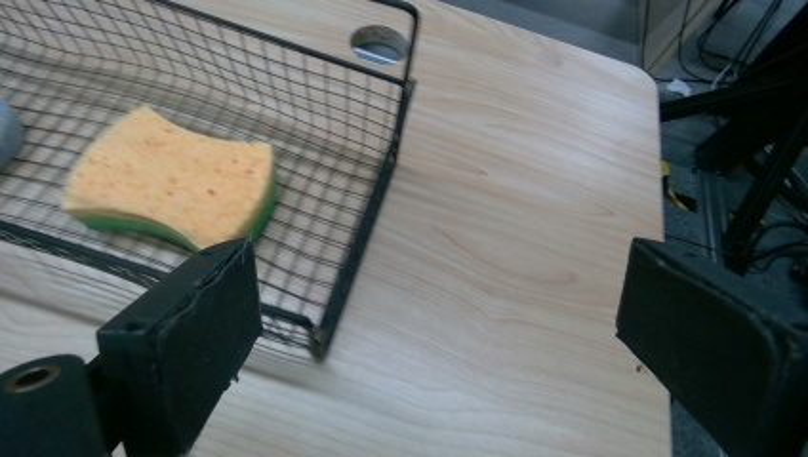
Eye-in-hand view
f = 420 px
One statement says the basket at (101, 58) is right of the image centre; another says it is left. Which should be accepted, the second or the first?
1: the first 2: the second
2
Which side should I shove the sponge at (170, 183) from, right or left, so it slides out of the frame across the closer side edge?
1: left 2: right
2
